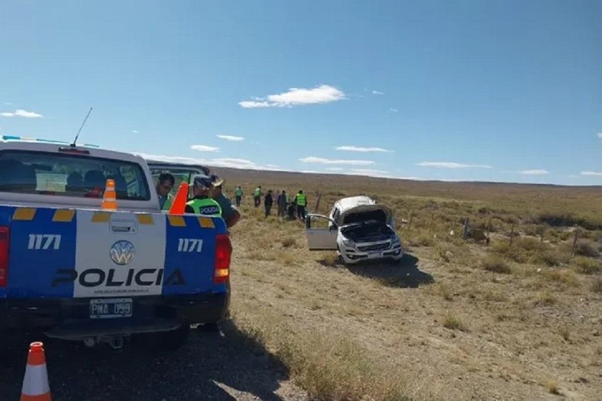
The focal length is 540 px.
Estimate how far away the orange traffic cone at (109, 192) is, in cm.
509.4
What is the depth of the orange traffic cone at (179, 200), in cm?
539.1
